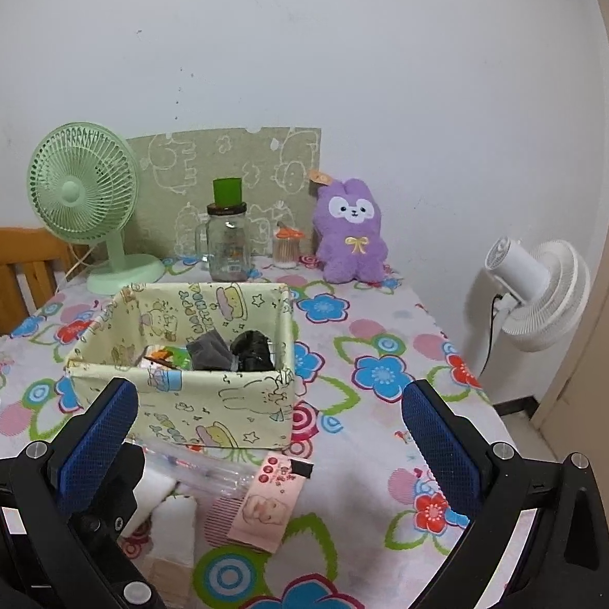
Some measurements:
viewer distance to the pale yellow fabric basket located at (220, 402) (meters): 0.236
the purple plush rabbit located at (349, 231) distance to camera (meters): 0.563
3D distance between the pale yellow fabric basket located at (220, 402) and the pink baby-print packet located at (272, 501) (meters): 0.091
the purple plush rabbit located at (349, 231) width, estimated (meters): 0.129
